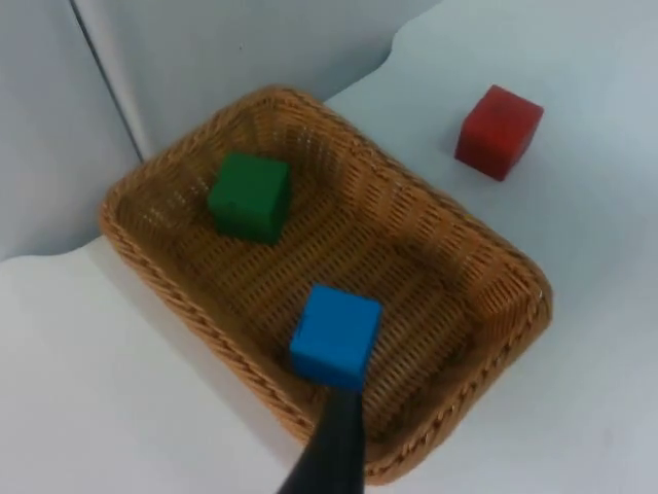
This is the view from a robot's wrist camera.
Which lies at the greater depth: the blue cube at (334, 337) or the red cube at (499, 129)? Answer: the red cube
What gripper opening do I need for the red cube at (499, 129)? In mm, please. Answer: 55 mm
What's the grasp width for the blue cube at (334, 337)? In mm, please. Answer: 50 mm
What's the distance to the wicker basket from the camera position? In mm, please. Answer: 511 mm
